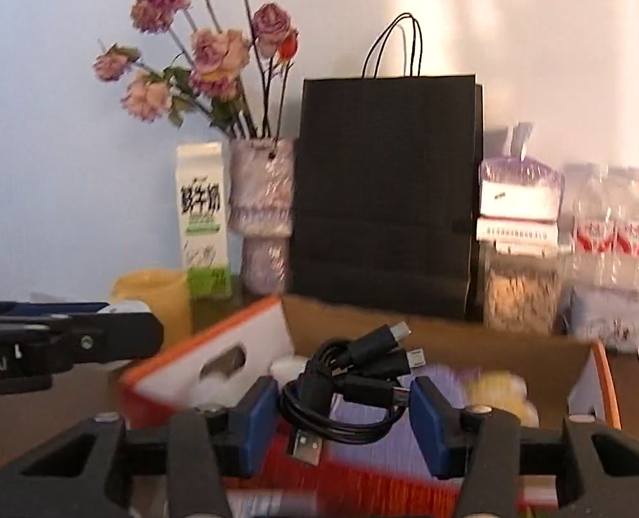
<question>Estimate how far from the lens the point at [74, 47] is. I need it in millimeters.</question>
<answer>994</answer>
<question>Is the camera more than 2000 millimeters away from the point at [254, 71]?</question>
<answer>No.</answer>
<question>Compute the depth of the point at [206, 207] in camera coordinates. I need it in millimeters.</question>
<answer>691</answer>
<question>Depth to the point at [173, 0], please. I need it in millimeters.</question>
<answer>550</answer>
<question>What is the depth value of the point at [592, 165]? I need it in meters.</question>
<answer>0.567</answer>
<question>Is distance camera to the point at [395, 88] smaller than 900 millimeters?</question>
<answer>Yes.</answer>
